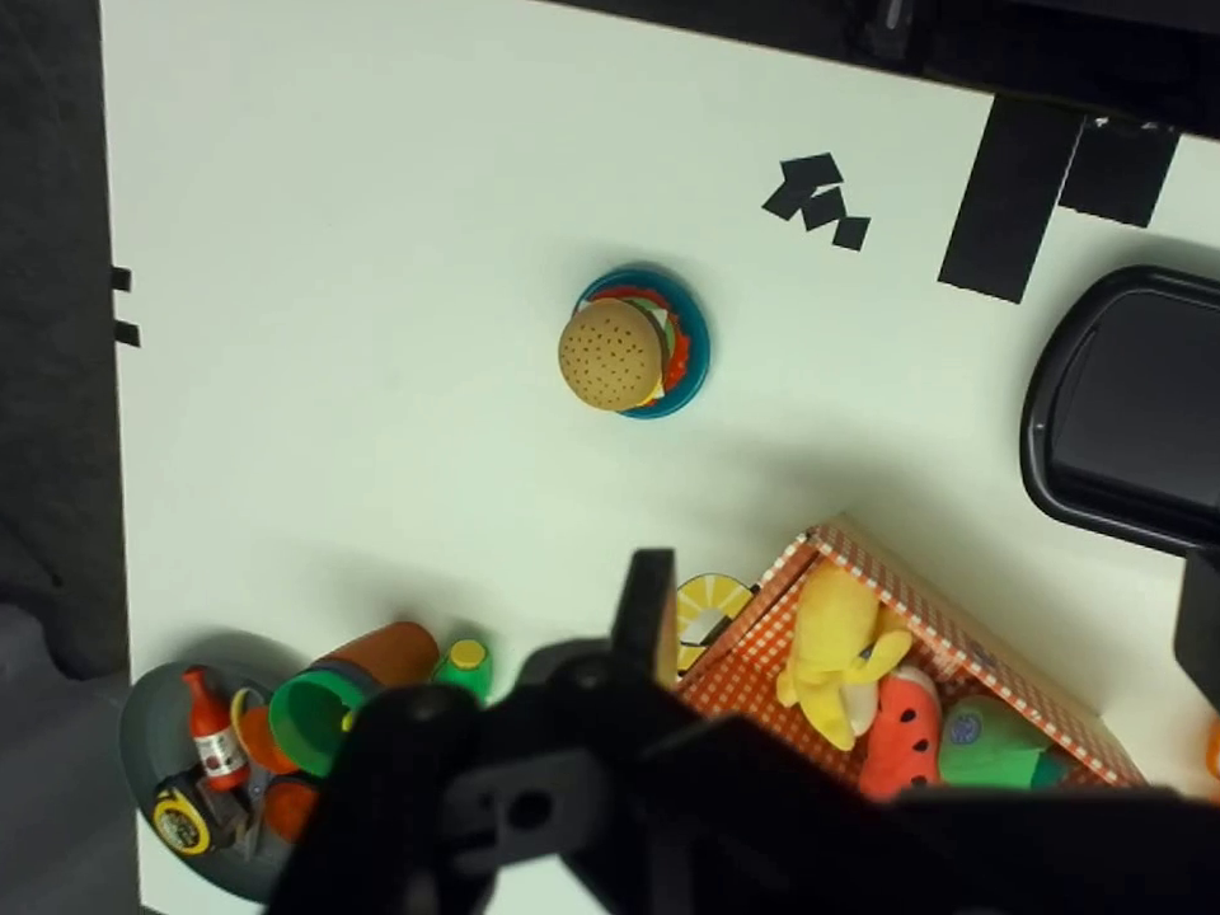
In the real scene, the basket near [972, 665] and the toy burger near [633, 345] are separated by 27 cm, point to point.
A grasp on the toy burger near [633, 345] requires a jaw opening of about 10 cm.
